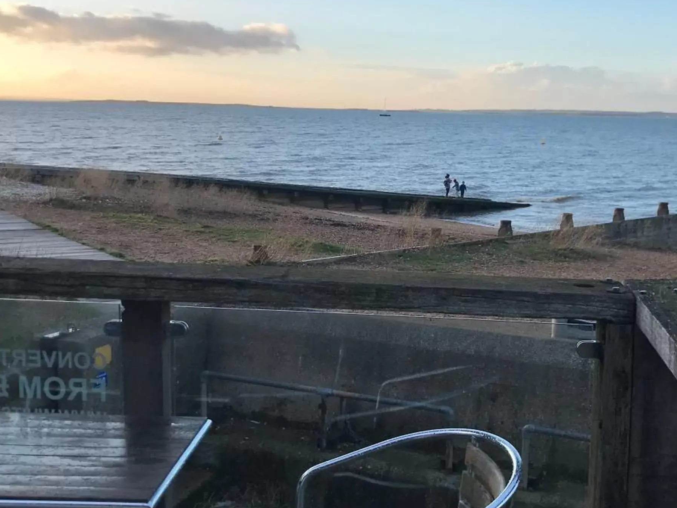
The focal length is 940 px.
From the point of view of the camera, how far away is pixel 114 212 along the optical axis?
24.6 meters

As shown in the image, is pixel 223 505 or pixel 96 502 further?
pixel 223 505

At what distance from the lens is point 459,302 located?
2873 millimetres

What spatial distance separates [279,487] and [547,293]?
1.13m

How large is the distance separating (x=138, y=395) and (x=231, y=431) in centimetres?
33

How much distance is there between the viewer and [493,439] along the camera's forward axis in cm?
256

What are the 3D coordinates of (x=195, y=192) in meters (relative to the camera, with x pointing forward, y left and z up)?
(30.65, 4.54, 1.96)

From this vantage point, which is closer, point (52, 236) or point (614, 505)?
point (614, 505)

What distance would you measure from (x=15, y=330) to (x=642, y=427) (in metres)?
2.02

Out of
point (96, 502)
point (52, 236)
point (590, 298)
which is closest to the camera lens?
point (96, 502)

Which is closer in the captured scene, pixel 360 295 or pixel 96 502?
pixel 96 502

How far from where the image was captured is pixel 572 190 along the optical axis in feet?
217

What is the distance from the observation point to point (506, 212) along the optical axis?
159ft

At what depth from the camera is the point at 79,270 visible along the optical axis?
3.03 meters

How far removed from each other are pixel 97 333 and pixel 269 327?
21.9 inches

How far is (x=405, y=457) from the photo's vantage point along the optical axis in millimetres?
3085

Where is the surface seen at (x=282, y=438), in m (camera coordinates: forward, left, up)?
(3.17, 0.19, -0.62)

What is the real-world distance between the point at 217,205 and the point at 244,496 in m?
24.9

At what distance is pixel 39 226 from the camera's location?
19981 millimetres

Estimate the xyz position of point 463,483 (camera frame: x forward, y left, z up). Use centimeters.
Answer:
(293, -39, -72)

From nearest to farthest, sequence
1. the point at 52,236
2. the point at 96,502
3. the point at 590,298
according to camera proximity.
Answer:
the point at 96,502, the point at 590,298, the point at 52,236

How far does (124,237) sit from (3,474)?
17462 millimetres

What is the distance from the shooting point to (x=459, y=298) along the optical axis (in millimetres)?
2867
